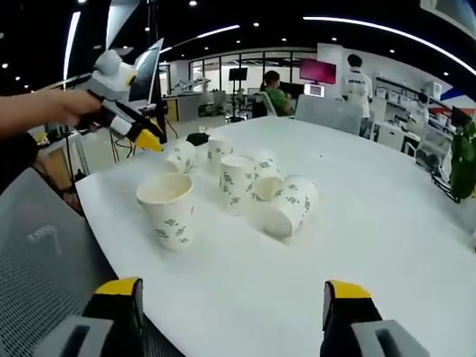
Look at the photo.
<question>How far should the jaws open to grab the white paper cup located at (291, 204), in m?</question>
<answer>Just about 0.055 meters.</answer>
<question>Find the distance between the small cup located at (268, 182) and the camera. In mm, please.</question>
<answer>The camera is 326 millimeters from the small cup located at (268, 182).</answer>
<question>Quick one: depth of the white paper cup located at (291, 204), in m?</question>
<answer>About 0.248 meters from the camera.</answer>
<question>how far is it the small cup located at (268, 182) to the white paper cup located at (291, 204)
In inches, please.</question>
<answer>I'd say 3.4 inches.</answer>
